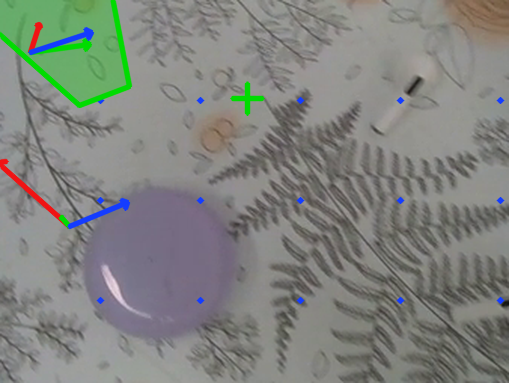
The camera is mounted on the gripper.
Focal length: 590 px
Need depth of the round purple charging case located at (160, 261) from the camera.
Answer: 195 millimetres
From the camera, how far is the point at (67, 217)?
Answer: 218 millimetres
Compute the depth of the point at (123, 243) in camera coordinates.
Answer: 198 millimetres
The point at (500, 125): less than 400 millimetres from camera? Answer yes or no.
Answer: Yes
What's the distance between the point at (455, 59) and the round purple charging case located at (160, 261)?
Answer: 129 millimetres
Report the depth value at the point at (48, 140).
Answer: 224 millimetres
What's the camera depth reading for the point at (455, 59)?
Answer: 217 millimetres
